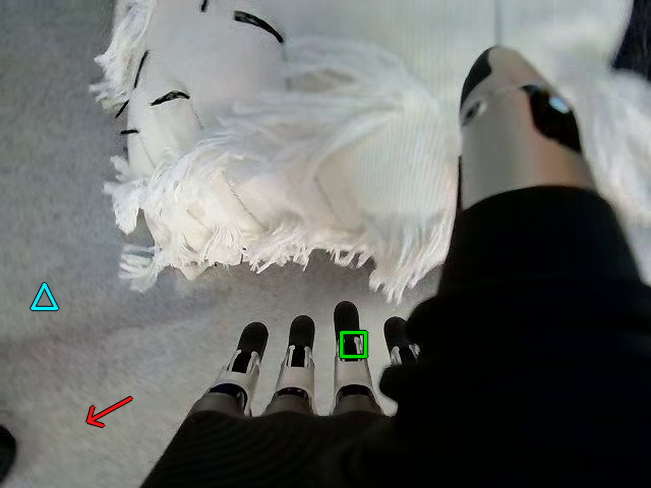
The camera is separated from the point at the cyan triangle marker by 10.4 inches.
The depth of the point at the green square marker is 5.2 inches.
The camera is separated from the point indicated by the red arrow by 10.8 inches.
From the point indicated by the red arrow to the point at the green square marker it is 11.1 inches.
